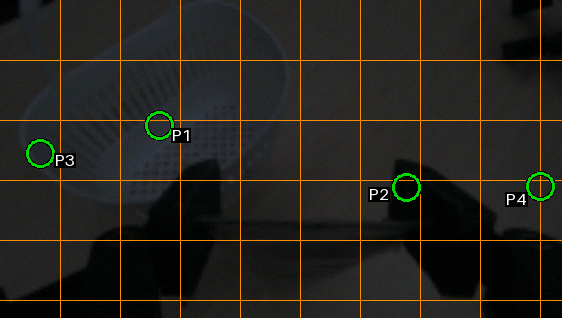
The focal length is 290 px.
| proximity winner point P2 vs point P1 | point P2 |
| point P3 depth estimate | 158 mm |
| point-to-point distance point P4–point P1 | 371 mm |
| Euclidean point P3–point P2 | 186 mm |
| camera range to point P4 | 284 mm |
